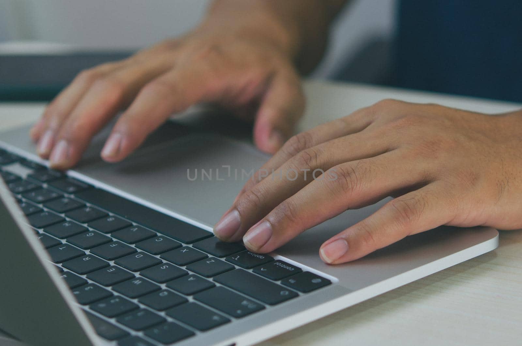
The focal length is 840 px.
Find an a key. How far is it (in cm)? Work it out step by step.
Location: (144, 216)
Edge pixels: (81, 192), (211, 235)
Apparent size = sqrt((211 - 81)^2 + (235 - 192)^2) = 137 px
True size ≈ 7.0 cm
Distance from the camera = focal length * true size / apparent size = 840 * 7.0 / 137 = 42.9 cm
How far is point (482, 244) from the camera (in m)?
0.396
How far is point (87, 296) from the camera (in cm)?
36.7
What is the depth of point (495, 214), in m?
0.410
